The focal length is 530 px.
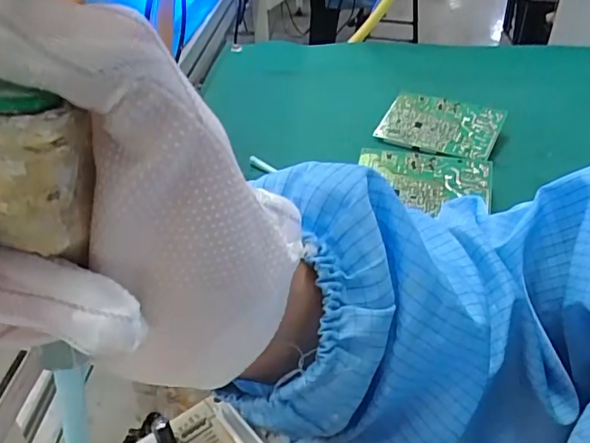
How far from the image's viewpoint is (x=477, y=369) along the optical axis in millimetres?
201

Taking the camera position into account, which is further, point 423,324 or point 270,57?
point 270,57

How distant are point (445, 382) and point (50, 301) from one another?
0.485 feet

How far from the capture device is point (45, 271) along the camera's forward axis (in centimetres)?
12.6

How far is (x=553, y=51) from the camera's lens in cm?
84.6

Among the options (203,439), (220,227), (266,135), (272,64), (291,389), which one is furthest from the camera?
(266,135)

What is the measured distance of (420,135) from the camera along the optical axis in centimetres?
64.2

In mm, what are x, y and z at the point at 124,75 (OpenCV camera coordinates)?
(-34, -29, 107)

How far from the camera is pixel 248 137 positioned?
99.2 centimetres

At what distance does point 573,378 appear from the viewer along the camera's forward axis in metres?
0.26

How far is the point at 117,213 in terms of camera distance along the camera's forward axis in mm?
125

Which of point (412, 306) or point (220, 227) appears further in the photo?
point (412, 306)

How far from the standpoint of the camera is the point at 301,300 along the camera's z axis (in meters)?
0.18

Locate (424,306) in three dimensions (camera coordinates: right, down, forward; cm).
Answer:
(4.6, 3.0, 18.6)

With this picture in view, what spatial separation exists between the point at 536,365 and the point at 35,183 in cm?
24.2

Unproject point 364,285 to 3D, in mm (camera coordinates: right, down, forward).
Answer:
(23, 21, 176)

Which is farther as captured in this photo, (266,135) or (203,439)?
(266,135)

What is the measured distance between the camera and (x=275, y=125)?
96.2cm

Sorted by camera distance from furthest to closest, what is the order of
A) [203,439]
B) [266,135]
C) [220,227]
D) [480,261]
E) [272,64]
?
[266,135] > [272,64] > [480,261] > [203,439] > [220,227]

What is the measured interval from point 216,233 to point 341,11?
254.4cm

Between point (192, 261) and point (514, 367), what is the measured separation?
199 mm

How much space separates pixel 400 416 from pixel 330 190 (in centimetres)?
10.0

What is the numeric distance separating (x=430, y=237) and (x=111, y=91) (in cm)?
17.0
